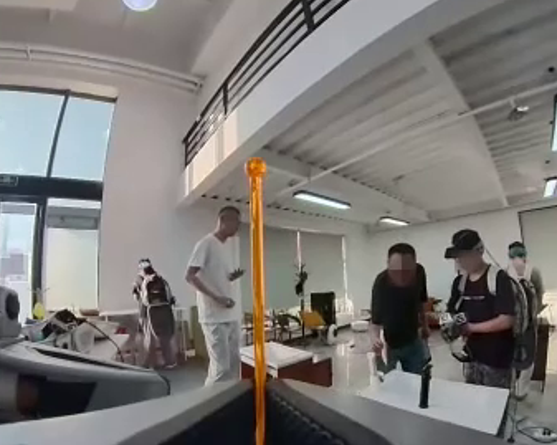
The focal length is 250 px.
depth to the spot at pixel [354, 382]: 107.5 inches
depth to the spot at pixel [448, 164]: 124.0 inches
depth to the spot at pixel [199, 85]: 172.7 inches
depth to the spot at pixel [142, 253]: 140.7 inches
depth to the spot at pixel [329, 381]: 77.0 inches
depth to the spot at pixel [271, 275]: 187.8 inches
